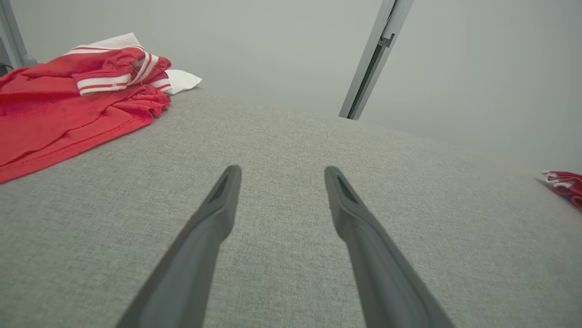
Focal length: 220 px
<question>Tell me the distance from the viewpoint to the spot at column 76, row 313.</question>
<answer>approx. 0.12 m</answer>
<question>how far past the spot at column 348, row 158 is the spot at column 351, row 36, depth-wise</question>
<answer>approx. 0.31 m</answer>
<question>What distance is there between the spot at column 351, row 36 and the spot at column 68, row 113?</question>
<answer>approx. 0.62 m</answer>
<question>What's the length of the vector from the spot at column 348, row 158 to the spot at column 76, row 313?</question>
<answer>approx. 0.27 m</answer>
